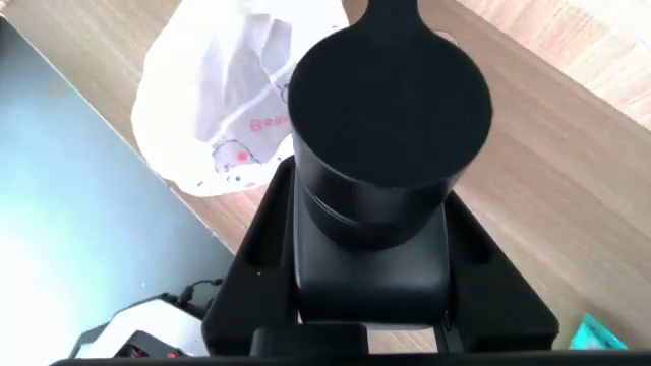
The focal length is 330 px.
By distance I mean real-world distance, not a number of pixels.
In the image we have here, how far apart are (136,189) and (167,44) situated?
1.008 m

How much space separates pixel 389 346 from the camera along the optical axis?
0.401 metres

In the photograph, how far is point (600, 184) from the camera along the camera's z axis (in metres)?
0.415

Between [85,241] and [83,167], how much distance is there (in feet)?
0.942

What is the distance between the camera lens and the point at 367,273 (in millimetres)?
77

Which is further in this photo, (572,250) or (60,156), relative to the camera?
(60,156)

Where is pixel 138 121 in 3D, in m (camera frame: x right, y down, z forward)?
(-0.230, -0.074, 0.411)

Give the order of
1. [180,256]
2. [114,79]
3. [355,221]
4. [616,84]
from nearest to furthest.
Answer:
[355,221], [616,84], [114,79], [180,256]

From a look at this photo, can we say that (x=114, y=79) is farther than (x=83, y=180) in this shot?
No

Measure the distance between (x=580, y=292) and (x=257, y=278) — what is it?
18.24 inches

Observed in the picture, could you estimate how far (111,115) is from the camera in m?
0.498

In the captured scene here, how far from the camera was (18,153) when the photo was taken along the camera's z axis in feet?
4.371

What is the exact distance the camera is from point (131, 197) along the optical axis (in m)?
1.245

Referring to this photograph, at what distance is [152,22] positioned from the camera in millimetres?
522

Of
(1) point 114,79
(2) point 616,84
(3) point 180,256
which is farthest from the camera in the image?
(3) point 180,256

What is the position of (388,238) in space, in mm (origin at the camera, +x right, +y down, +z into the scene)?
(13, 12, 69)

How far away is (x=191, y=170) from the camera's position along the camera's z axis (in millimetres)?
341

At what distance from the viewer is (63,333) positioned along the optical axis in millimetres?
1216

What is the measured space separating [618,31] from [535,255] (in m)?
0.264

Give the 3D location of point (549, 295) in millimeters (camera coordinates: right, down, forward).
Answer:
(272, 138, 396)

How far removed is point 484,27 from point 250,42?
13.30 inches

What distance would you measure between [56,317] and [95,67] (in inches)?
46.46

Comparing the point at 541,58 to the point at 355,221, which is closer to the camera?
the point at 355,221
